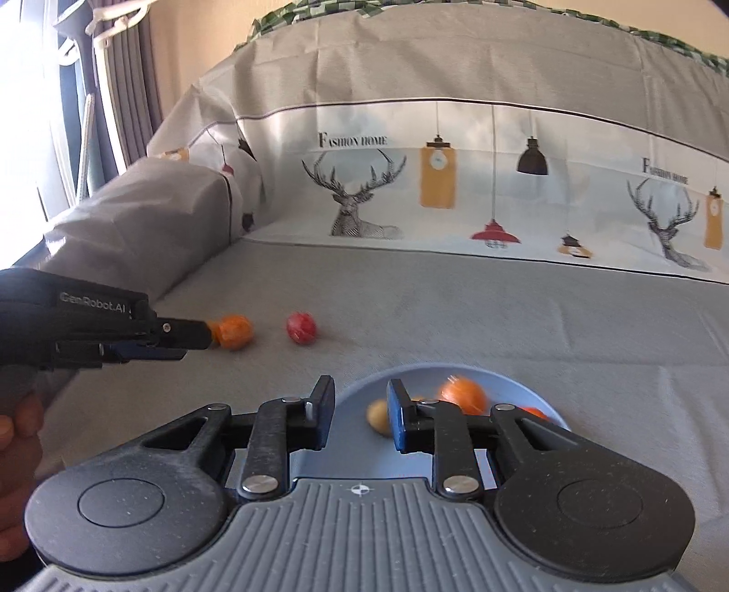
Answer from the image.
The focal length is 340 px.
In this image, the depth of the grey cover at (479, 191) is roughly twenty-one inches.
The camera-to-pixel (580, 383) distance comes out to eleven inches.
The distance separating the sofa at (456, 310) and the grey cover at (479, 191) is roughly eleven inches.
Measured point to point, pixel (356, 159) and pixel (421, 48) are ten inches apart.
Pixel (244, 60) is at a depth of twenty-one inches.
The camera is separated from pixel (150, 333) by six inches.
